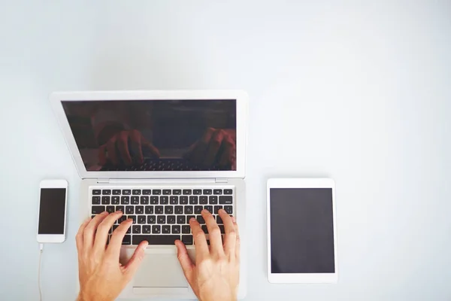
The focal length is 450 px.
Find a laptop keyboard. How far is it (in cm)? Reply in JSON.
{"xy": [162, 211], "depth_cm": 85.1}
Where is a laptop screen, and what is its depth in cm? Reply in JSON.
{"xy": [154, 134], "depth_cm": 78.2}
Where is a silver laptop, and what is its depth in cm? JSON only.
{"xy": [159, 171], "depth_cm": 83.4}
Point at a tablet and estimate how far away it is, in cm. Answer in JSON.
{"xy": [301, 231], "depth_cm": 89.0}
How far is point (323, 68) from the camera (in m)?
0.93
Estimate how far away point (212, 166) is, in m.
0.83
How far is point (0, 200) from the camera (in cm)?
92.3
